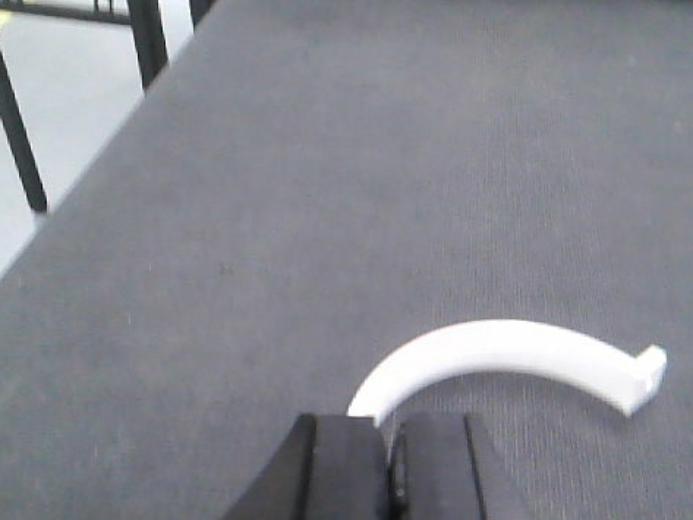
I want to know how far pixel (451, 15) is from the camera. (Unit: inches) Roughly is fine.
29 in
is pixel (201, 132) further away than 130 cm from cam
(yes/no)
No
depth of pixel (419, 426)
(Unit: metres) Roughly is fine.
0.10 m
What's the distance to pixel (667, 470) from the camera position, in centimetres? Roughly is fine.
33 cm
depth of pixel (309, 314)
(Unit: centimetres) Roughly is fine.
41 cm
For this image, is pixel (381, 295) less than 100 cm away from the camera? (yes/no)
Yes
